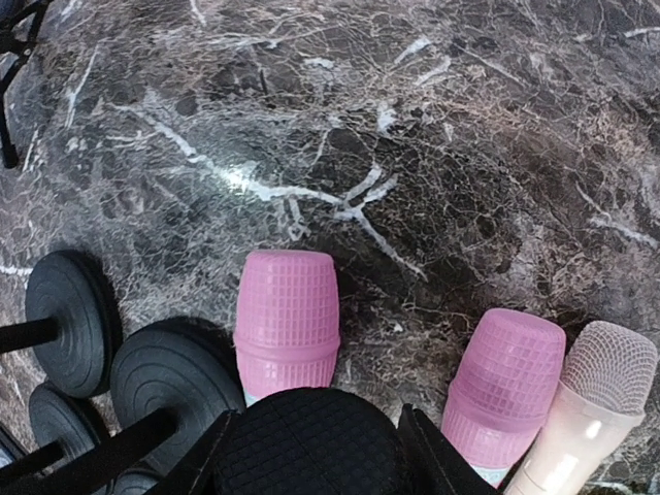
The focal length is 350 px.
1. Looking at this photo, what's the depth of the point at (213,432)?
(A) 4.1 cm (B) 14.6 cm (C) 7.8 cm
C
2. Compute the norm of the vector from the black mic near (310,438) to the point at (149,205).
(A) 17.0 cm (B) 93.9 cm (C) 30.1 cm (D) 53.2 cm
A
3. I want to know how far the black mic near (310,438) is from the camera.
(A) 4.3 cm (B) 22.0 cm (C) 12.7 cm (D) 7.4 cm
D
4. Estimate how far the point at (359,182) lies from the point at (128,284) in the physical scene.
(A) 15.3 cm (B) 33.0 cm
A
